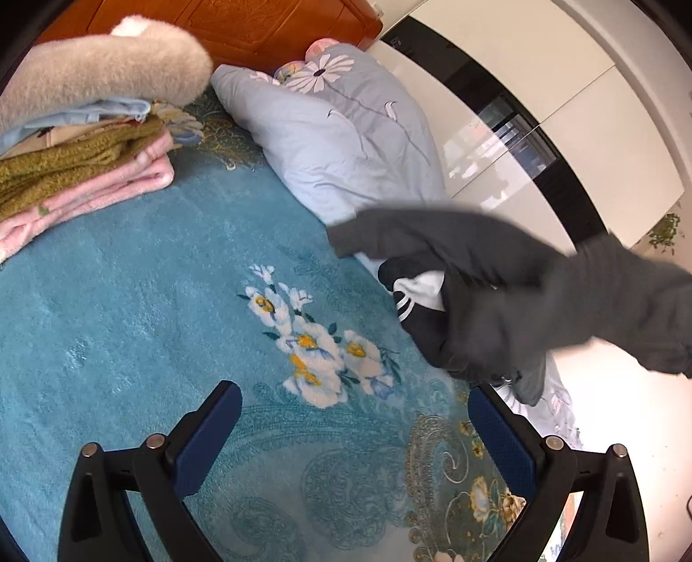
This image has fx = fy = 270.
the surface at (330,345) camera distance (centimetres):
32.0
depth of the teal flowered blanket seen at (124,310) (centimetres):
18.1
the surface at (477,87) range from camera (centimetres):
129.9
lens-to-light blue flowered quilt seen at (348,136) distance (centimetres):
47.5
sensor-to-surface at (132,302) distance (centimetres):
19.0
depth reading for the surface at (233,283) (centimetres):
28.3
